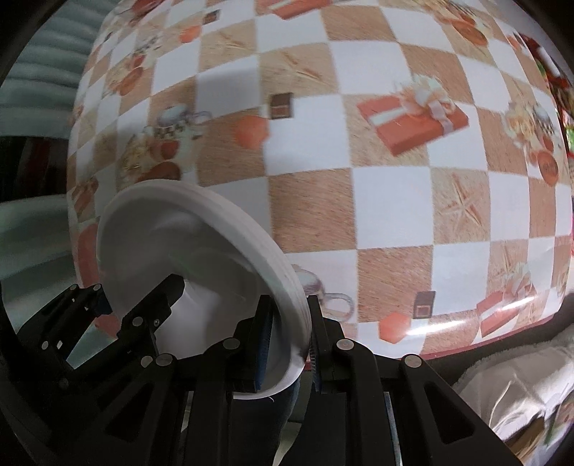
the depth at the tablecloth at (387, 201) (m)? Tell me briefly.
I'd estimate 0.145 m.
the depth at the spot at (144, 347) (m)? Tell me briefly.
I'd estimate 0.084 m.
the depth at the spot at (178, 334) (m)? Tell me briefly.
I'd estimate 0.134 m.
the depth at the spot at (408, 326) (m)? Tell me briefly.
I'd estimate 0.161 m.
the depth at the spot at (420, 105) (m)? Tell me briefly.
I'd estimate 0.121 m.
